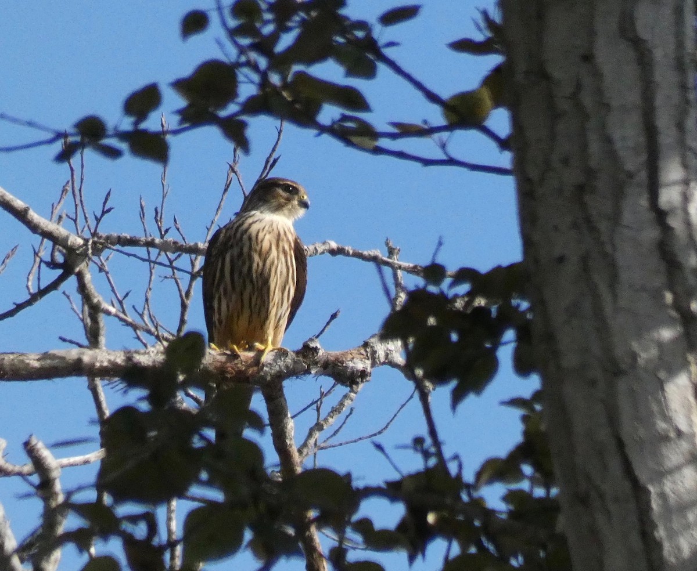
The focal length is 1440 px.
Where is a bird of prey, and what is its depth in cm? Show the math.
Location: (255, 279)
Edge pixels: (222, 441), (276, 177)
Size in the image = sqrt((276 - 222)^2 + (441 - 177)^2) = 269 px
True size: about 29.9 cm
Depth = focal length * true size / size in the image = 1440 * 29.9 / 269 = 160.1 cm
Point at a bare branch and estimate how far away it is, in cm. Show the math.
Location: (325, 423)
Edge pixels: (298, 455), (359, 385)
Size in the image = sqrt((359 - 298)^2 + (455 - 385)^2) = 93 px
True size: about 9.0 cm
Depth = focal length * true size / size in the image = 1440 * 9.0 / 93 = 139.4 cm
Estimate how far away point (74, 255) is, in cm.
124.9
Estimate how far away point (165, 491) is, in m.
0.75
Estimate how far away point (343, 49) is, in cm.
82.8
